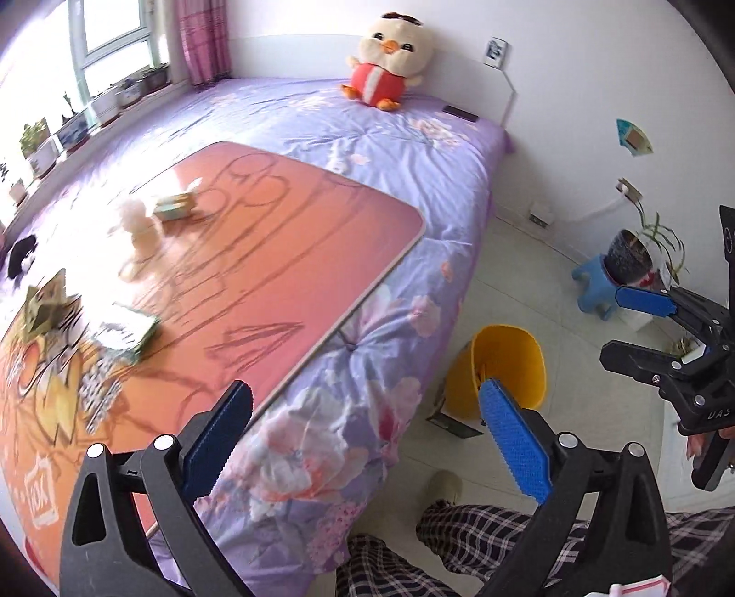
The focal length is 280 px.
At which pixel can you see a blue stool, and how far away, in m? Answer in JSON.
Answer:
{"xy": [597, 285], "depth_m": 1.049}

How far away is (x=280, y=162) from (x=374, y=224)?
0.167 meters

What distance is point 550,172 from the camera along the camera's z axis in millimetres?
1073

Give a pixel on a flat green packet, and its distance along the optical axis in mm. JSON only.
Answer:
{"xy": [129, 333], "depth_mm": 156}

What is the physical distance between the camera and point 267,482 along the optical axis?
0.308 metres

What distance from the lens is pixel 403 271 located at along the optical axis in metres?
0.534

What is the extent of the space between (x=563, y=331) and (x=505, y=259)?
459 millimetres

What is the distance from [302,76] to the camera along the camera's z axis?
124.9cm

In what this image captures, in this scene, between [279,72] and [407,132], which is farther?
[279,72]

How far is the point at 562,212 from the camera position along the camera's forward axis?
1190mm

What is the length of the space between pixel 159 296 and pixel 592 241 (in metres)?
1.797

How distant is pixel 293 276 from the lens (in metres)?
0.205

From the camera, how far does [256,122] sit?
952 mm

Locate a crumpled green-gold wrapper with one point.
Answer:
(46,303)

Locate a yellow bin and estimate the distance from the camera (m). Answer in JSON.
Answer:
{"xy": [501, 368], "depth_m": 0.727}

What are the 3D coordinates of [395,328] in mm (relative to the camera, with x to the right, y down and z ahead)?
(49, 45, 475)

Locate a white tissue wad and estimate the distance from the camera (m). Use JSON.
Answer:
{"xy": [138, 225], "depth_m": 0.225}

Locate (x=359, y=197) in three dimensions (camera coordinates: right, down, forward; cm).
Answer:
(-0.7, -10.3, 26.6)

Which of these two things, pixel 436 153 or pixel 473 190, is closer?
pixel 473 190

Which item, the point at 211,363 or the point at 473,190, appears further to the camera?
the point at 473,190

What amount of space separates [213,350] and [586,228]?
1.700 metres

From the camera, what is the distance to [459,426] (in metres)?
0.761

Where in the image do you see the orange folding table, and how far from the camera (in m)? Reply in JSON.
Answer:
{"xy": [285, 257], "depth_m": 0.216}
